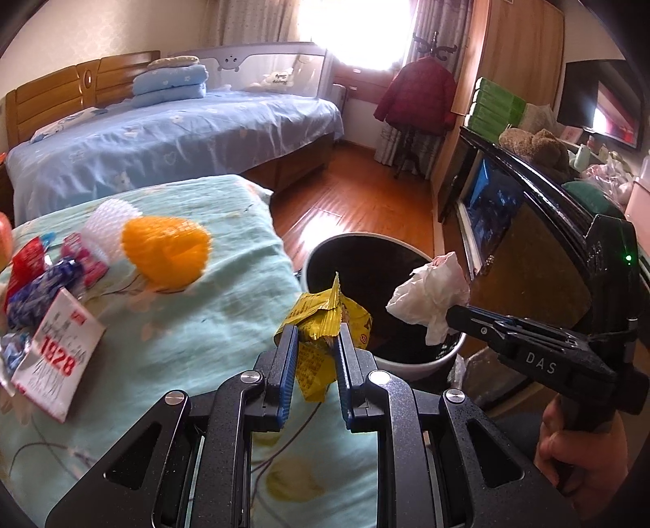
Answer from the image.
whats closer to the camera the teal flowered cover at (195, 325) or the dark cabinet at (528, 227)
Answer in a sentence. Answer: Depth-wise, of the teal flowered cover at (195, 325) and the dark cabinet at (528, 227), the nearer is the teal flowered cover.
What depth would a depth sensor at the camera report for the round black-lined bin at (406, 367)? Answer in a sentence. Answer: The round black-lined bin at (406, 367) has a depth from the camera of 192 mm.
Determine whether the crumpled yellow snack wrapper at (325, 321) is positioned farther from the camera than pixel (232, 306). True or false? Answer: False.
420 mm: is pixel (234, 235) farther than that from the camera? True or false? Answer: False.
From where this photo was taken, how far away is pixel (161, 120)? Answer in a sentence. Answer: Looking through the camera, pixel (161, 120) is about 495 mm away.
Is the distance from the camera to pixel (477, 91) greater than the distance to pixel (358, 185)? True or false? Answer: False.
How far off is the crumpled yellow snack wrapper at (325, 321) from the teal flowered cover at (195, 325)? Answer in a sentence. Answer: Measured point to point, the teal flowered cover at (195, 325) and the crumpled yellow snack wrapper at (325, 321) are 114 mm apart.
Pixel (117, 263) and pixel (222, 226): which one is nearer to the camera? Answer in a sentence. Answer: Between pixel (117, 263) and pixel (222, 226), the one that comes first in depth is pixel (117, 263).
